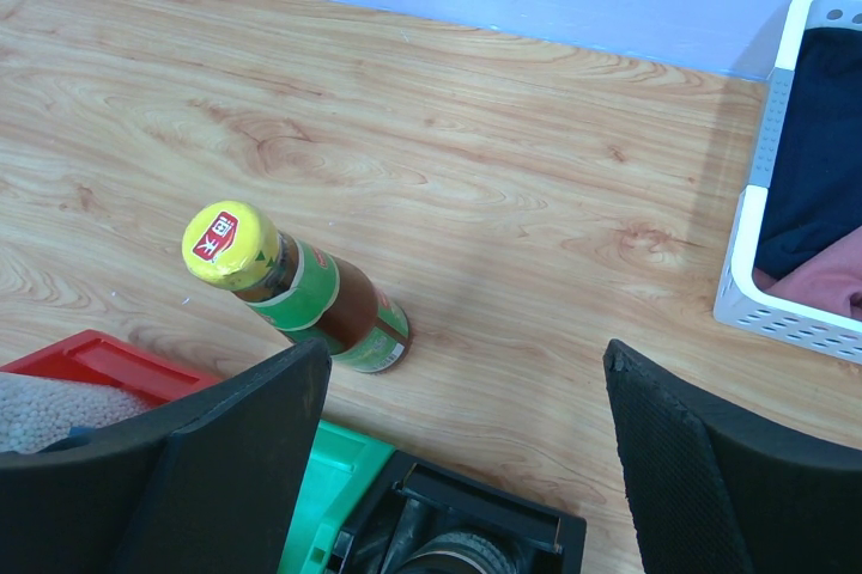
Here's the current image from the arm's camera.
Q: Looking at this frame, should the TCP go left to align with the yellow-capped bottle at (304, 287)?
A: yep
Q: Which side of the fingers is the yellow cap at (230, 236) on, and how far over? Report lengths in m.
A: 0.085 m left
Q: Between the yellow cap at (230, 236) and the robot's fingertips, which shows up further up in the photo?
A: the yellow cap at (230, 236)
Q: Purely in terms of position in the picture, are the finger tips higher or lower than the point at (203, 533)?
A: higher
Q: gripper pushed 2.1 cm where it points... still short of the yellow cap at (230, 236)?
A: yep
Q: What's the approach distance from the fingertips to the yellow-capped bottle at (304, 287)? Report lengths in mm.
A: 59 mm
